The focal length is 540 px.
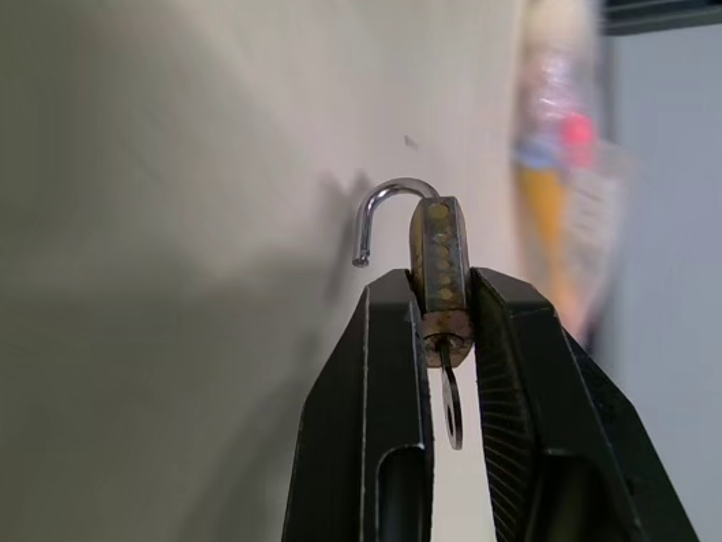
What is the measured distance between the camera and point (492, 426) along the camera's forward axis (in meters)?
0.076

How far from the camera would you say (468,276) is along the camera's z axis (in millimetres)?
95

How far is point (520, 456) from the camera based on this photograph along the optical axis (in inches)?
2.53

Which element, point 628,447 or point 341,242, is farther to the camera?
point 341,242

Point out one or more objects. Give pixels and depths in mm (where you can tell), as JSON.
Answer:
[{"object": "padlock", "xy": [441, 264], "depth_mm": 94}, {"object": "shackle", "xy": [365, 224], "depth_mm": 122}, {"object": "key", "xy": [449, 399]}]

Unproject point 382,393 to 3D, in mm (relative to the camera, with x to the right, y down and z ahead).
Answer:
(3, 15, 67)

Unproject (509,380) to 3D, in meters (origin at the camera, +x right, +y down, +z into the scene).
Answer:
(0.019, 0.014, 0.069)

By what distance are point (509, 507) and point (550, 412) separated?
0.053ft

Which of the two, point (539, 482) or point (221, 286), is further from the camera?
point (221, 286)

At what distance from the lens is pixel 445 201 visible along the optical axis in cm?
10.3

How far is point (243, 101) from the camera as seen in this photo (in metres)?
0.089

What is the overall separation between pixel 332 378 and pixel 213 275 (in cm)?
2.7

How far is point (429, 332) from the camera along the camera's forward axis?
9.2cm

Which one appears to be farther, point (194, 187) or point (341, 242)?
point (341, 242)

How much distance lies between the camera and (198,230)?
80 mm

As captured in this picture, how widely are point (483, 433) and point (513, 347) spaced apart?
1.9 centimetres

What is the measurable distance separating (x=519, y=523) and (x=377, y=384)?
24mm

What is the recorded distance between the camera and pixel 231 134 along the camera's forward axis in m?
0.086
